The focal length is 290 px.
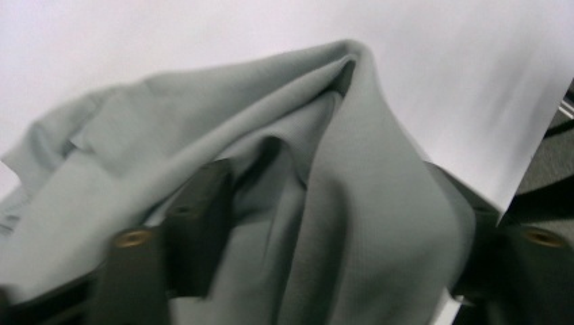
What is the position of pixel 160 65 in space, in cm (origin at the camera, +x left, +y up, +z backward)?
(10.0, 7.7, -23.1)

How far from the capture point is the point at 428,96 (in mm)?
259

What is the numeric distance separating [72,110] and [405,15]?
28.7cm

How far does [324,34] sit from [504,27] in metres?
0.181

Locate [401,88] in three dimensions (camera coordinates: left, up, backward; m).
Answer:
(-0.100, 0.065, -0.257)

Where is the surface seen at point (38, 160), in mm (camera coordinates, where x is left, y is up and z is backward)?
(174, 2, -203)

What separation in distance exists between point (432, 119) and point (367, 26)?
102mm

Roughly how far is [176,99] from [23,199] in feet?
0.411

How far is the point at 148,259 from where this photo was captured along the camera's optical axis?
6.1 cm

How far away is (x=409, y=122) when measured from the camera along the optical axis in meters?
0.252

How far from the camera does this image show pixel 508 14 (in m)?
0.286

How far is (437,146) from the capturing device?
0.252 metres

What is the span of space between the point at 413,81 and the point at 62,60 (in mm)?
285

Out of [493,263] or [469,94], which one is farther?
[469,94]

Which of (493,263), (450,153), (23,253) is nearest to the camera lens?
(493,263)

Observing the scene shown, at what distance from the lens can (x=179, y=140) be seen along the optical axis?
19.4cm

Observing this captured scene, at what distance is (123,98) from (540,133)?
0.354 metres

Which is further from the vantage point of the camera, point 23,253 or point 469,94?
point 469,94

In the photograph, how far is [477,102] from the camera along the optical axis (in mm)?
265

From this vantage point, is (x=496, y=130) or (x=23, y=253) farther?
(x=496, y=130)

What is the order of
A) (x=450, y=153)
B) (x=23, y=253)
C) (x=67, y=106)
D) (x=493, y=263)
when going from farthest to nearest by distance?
(x=450, y=153) → (x=67, y=106) → (x=23, y=253) → (x=493, y=263)

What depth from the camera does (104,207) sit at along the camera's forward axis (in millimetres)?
186

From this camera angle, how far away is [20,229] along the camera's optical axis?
190mm
